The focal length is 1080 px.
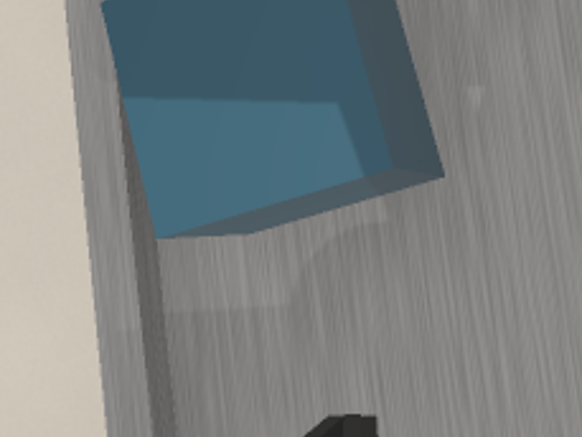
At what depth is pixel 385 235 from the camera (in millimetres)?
147

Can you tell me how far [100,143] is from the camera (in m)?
0.15

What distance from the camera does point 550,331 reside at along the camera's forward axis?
5.49 inches

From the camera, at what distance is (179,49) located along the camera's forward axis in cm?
12.5

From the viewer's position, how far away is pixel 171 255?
15.7cm

